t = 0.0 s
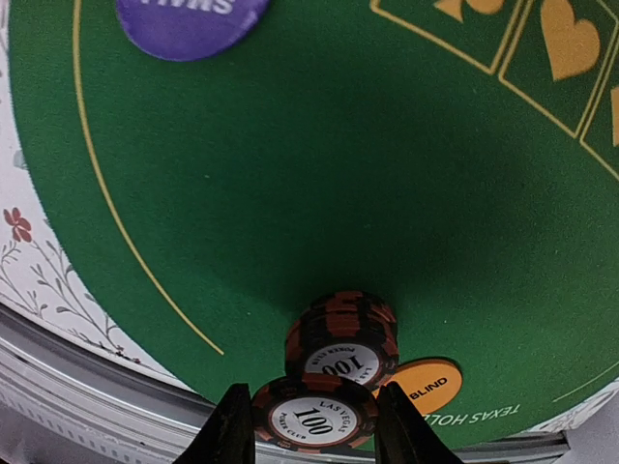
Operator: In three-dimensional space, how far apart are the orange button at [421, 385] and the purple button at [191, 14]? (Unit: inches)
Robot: 6.9 inches
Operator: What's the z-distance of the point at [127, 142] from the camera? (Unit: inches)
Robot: 3.7 inches
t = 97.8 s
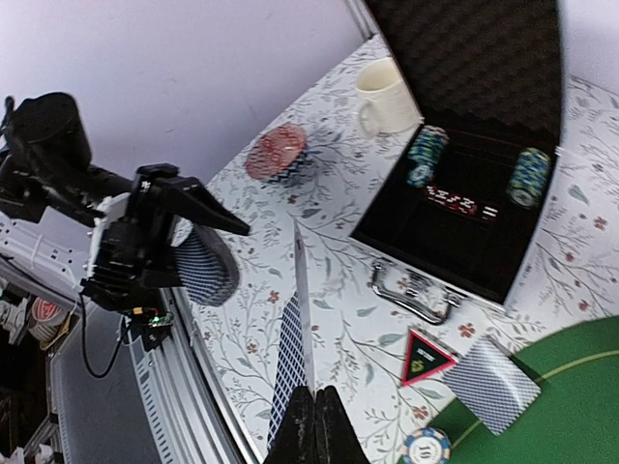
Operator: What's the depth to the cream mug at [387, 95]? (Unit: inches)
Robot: 16.9 inches
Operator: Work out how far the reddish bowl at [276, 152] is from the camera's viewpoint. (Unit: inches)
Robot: 22.5 inches
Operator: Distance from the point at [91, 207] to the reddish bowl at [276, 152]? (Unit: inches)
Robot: 14.7 inches
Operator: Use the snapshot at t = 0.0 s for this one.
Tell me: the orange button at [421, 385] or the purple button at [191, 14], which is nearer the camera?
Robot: The purple button
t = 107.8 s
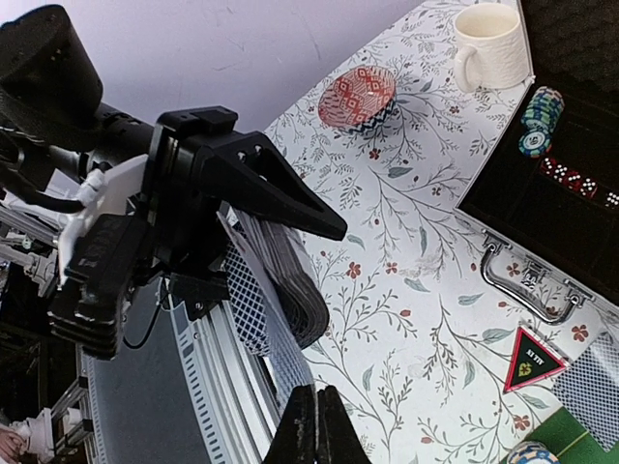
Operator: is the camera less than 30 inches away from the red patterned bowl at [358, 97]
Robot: Yes
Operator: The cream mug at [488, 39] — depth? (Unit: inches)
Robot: 11.9 inches
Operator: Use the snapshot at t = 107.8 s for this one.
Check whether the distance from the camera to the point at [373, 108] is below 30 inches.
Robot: Yes
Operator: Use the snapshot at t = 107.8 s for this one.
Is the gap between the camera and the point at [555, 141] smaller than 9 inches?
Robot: No
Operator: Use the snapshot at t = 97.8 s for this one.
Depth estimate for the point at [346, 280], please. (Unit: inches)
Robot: 15.9 inches
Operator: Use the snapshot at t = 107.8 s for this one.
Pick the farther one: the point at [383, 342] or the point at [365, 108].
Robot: The point at [365, 108]
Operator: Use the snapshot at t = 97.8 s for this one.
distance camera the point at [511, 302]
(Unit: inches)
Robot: 11.5 inches
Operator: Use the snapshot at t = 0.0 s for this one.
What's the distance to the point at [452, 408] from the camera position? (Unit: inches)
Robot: 6.4 inches
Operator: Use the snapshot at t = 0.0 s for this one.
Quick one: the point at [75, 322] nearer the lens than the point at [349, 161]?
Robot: No
